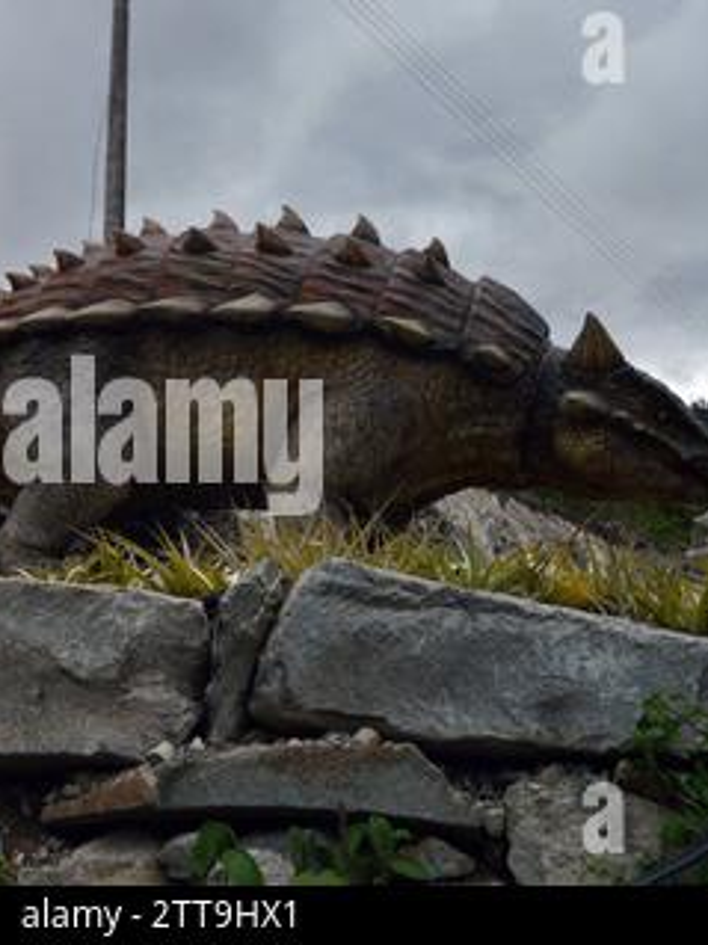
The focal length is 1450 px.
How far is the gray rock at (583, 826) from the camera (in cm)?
355.9
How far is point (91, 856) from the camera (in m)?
3.721
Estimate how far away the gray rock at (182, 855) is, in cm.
364.8
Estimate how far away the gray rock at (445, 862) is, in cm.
360.2
